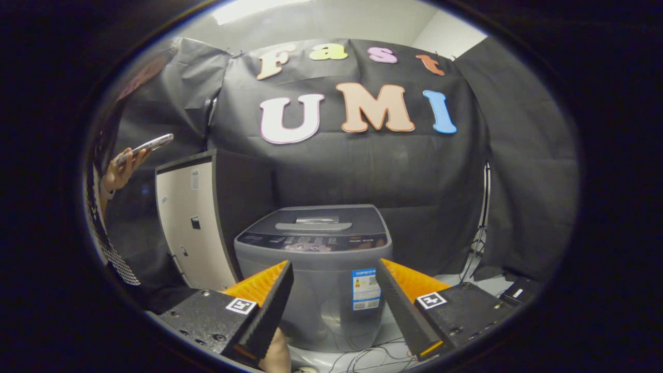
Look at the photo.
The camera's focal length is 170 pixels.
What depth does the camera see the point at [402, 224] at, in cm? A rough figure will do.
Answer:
Maybe 62 centimetres.
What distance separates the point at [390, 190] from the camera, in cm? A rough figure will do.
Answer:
61 centimetres or so.
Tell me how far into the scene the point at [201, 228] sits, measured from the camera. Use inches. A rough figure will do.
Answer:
It's 12 inches away.
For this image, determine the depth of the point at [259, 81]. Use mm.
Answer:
That's 581 millimetres.
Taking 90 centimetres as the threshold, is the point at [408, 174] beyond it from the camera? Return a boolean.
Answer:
false
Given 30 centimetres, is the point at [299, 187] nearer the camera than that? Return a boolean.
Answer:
false
